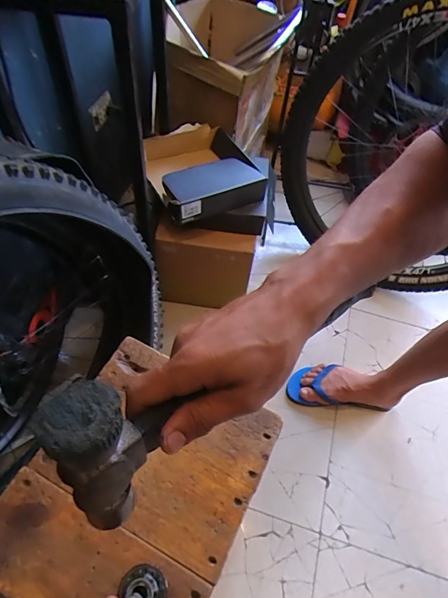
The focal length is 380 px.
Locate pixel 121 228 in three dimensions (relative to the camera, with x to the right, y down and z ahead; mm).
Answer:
(-172, -119, 638)

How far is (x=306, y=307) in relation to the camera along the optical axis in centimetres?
26.8

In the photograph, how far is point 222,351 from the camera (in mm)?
247

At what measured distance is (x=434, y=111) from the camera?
1.173 meters

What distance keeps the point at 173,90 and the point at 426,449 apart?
1048 mm

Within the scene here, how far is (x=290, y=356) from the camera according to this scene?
0.858ft

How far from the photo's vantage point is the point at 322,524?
2.624ft

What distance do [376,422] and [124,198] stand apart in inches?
42.58

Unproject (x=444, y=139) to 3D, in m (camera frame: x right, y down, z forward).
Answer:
(0.181, -0.130, 0.313)

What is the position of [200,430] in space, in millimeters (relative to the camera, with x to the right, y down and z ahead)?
(-16, 88, 254)

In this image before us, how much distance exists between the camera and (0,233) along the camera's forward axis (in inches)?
29.07

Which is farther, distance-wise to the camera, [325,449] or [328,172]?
[328,172]

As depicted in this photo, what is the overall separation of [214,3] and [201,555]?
1.492 m

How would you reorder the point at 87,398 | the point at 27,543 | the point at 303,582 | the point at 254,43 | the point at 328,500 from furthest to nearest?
the point at 254,43 > the point at 328,500 > the point at 303,582 > the point at 27,543 > the point at 87,398

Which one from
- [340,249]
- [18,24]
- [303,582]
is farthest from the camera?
[303,582]

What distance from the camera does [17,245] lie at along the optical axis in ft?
2.584

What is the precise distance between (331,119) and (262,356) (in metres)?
1.402

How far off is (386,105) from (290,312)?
1358mm

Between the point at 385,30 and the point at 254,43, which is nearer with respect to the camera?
the point at 385,30

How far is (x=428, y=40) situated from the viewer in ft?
4.300

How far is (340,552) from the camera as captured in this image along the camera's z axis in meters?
0.770

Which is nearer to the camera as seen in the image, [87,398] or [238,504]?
[87,398]

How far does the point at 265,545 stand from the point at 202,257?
24.98 inches
